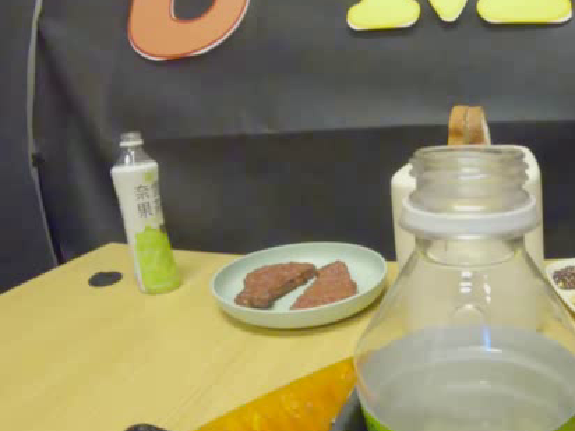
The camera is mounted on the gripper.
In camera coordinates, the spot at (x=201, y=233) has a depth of 0.764 m.
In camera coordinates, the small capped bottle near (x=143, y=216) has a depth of 0.529 m.
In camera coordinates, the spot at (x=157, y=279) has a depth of 0.555 m.
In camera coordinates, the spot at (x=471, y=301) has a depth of 0.100 m.
